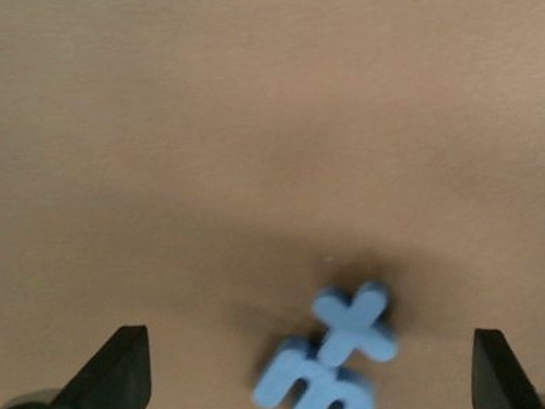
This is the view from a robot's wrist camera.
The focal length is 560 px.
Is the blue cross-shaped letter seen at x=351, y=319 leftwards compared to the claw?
No
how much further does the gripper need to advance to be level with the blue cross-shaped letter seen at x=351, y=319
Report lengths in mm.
6 millimetres
